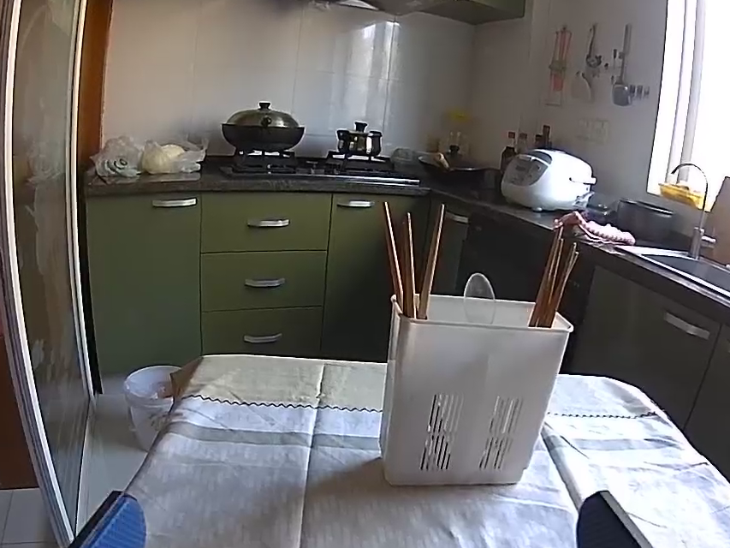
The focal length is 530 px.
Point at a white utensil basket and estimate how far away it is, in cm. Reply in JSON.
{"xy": [471, 376], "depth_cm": 40.3}
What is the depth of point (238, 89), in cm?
201.2
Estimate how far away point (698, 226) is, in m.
1.305
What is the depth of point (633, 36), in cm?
149.8
